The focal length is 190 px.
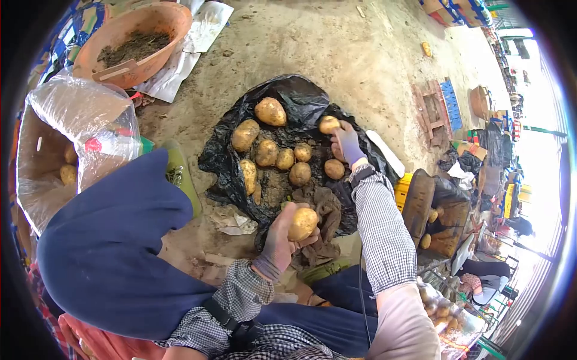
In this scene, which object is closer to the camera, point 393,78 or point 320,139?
point 320,139

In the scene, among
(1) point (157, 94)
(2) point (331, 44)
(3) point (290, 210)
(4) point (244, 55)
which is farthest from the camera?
(2) point (331, 44)

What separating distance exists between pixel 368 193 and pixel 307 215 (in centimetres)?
14.3

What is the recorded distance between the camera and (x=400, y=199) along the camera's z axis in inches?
26.12

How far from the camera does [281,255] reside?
1.006 ft

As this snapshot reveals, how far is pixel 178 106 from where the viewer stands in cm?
46.3

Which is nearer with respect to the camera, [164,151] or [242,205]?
[164,151]

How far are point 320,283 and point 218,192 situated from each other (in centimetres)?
44.6

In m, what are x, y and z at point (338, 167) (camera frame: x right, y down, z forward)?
(0.150, -0.052, 0.589)

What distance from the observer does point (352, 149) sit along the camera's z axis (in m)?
0.466

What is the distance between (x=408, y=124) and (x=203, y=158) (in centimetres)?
88.5

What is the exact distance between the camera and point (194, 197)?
0.486 metres

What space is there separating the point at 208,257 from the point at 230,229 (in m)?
0.135

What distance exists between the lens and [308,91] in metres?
0.532

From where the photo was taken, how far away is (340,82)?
60.4 centimetres

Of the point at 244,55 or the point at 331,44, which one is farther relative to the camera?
the point at 331,44

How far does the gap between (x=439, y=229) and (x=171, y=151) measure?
145.0 cm

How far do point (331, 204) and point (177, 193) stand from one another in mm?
454

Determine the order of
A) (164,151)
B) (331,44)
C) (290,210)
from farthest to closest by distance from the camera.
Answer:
1. (331,44)
2. (164,151)
3. (290,210)

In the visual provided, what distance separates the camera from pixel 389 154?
630 millimetres

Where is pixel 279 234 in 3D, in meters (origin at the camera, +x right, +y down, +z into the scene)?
(-0.022, 0.086, 0.305)

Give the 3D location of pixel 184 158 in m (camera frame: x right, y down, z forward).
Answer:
(-0.310, -0.073, 0.464)

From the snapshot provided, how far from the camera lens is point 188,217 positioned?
406 mm
